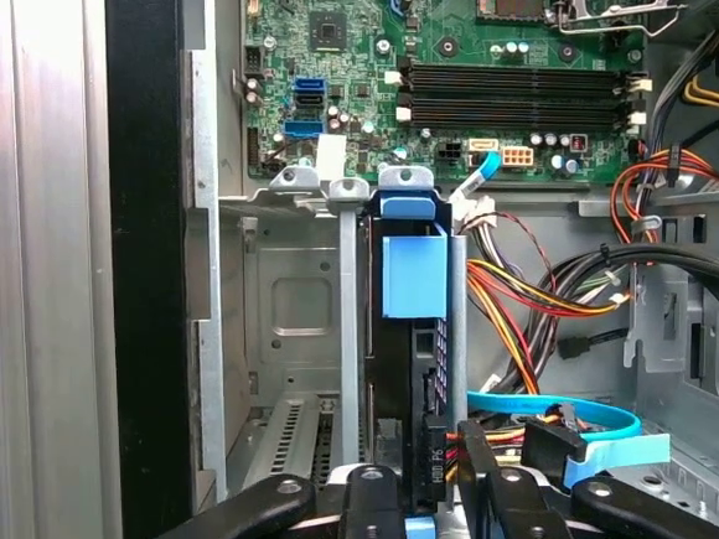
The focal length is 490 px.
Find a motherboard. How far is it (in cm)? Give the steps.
Location: (430, 58)
Edge pixels: (243, 66), (640, 66)
Apparent size = 640 - 243 = 397 px
Physical size ≈ 23.9 cm
Depth = focal length * physical size / apparent size = 490 * 23.9 / 397 = 29.5 cm
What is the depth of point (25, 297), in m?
0.294
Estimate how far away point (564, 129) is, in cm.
29.6
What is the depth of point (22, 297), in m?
0.294
